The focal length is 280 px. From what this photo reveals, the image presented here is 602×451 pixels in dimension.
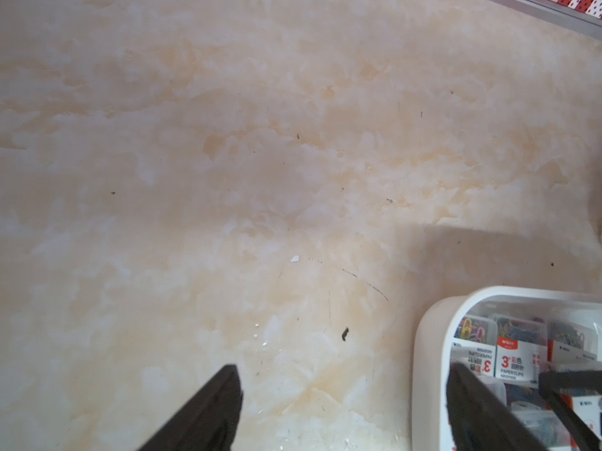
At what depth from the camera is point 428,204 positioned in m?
0.247

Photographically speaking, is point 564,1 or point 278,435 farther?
point 564,1

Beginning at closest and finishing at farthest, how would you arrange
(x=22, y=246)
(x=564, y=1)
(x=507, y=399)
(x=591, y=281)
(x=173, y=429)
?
(x=173, y=429)
(x=507, y=399)
(x=22, y=246)
(x=591, y=281)
(x=564, y=1)

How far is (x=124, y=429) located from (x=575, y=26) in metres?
0.621

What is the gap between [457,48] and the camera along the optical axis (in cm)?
28.4

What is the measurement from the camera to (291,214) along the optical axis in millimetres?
236

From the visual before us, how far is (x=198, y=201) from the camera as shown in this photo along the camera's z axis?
0.762 feet

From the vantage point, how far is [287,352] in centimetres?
21.7

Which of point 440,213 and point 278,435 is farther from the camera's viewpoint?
point 440,213

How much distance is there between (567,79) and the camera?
0.292 meters

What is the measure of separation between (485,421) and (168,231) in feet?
0.728

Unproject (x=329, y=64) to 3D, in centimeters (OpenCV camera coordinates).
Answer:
(2.9, -14.7, 26.5)

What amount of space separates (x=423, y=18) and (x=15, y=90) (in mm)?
367

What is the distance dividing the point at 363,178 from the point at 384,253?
0.067 meters

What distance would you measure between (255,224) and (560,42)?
42.8 cm

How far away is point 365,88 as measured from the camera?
26.4cm

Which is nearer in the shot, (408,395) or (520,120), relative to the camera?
(408,395)

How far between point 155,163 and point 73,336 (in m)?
0.124

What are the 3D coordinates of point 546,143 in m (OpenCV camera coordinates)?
(0.277, -0.088, 0.273)

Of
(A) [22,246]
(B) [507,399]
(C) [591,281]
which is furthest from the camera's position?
(C) [591,281]

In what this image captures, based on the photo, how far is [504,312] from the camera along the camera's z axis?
210 mm

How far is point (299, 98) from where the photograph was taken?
25.5 cm

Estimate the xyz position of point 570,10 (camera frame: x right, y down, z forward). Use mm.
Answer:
(372, -280, 328)
